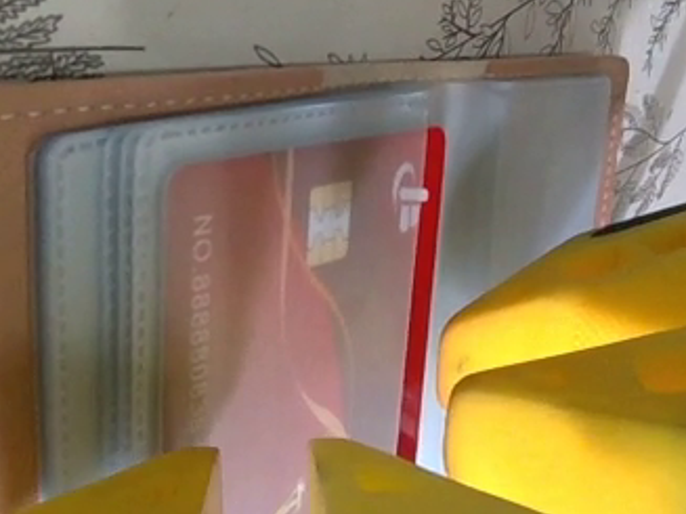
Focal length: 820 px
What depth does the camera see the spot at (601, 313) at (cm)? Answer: roughly 12.9cm
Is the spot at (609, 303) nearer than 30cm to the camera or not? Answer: yes
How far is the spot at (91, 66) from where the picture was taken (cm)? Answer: roughly 8.9cm
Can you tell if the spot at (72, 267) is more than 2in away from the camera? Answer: yes
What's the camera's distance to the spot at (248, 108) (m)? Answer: roughly 0.101m
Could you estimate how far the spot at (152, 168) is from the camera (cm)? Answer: roughly 8.9cm
